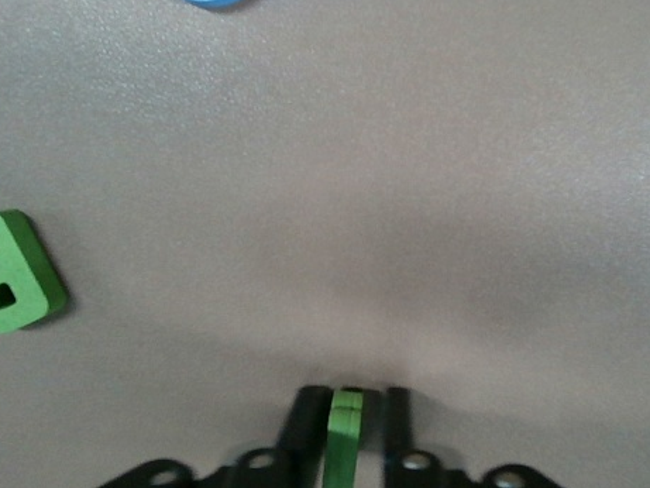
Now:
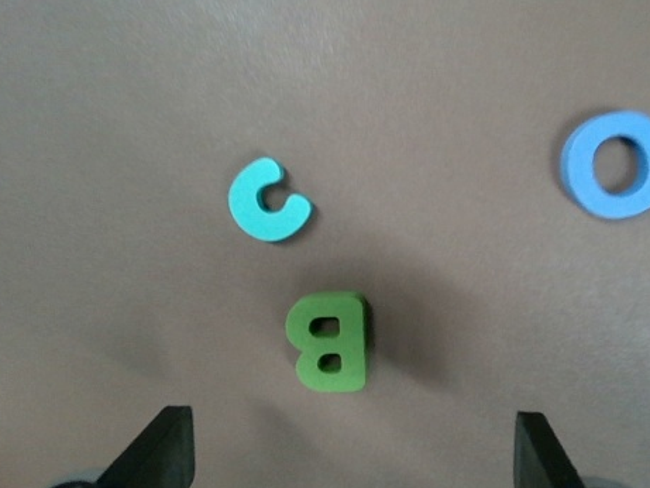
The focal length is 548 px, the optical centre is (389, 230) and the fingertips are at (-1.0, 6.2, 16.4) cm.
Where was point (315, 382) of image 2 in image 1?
out of view
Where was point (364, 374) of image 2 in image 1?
[44, 294]
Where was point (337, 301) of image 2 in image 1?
out of view
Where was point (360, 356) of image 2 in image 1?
[29, 277]
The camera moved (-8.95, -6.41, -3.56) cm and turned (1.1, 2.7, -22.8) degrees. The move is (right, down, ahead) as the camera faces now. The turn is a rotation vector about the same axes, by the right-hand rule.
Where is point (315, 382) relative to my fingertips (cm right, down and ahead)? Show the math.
In image 1: out of view, so can't triangulate
Depth by eye ≈ 17.4 cm
Right of the camera = (x - centre x) * depth / focal length = (315 - 389) * 17.4 / 548 = -2.3 cm
Down from the camera = (y - centre y) * depth / focal length = (382 - 230) * 17.4 / 548 = 4.8 cm
From the fingertips = (right, down, depth) - fingertips = (-2.3, 4.8, 17.4) - (-1.0, 6.2, 16.4) = (-1.3, -1.4, 1.0) cm
Would closing now pinch that exact spot? maybe
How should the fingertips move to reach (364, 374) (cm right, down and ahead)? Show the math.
In image 1: (44, 294)
Lens distortion: small
Corrected for the turn = (44, 294) rotated by (-1.1, -2.7, 22.8) degrees = (8, 158)
Parallax in x = 8 - 364 = -356 px
Pixels from centre = 8 - 389 = -381 px
Depth = (focal length * move right - pixels from centre * move ahead) / parallax = (548 * (-8.95) - (-381) * (-3.56)) / (-356) = (-4904.6 - 1356.36) / (-356) = -6260.96 / (-356) = 17.6 cm
Right of the camera = (x - centre x) * depth / focal length = (364 - 389) * 17.6 / 548 = -0.8 cm
Down from the camera = (y - centre y) * depth / focal length = (374 - 230) * 17.6 / 548 = 4.6 cm
From the fingertips = (right, down, depth) - fingertips = (-0.8, 4.6, 17.6) - (-1.0, 6.2, 16.4) = (0.2, -1.6, 1.2) cm
Would closing now pinch that exact spot? maybe
